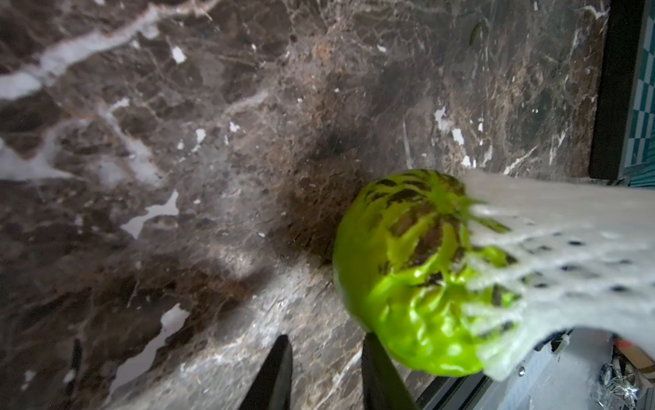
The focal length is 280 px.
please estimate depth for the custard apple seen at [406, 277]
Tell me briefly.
8.5 centimeters from the camera.
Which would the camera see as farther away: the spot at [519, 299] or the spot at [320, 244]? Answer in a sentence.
The spot at [320, 244] lies farther out.
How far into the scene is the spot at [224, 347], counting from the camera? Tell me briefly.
Looks like 11.4 centimeters.
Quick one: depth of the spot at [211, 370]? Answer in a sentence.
It's roughly 11.2 centimeters from the lens.
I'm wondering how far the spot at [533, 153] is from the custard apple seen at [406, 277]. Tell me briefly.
Straight line: 24.6 centimeters.
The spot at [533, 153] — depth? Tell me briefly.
About 25.5 centimeters.
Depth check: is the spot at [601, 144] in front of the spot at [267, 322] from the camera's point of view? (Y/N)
N
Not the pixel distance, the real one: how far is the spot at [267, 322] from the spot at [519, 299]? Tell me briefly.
9.5 centimeters or so.
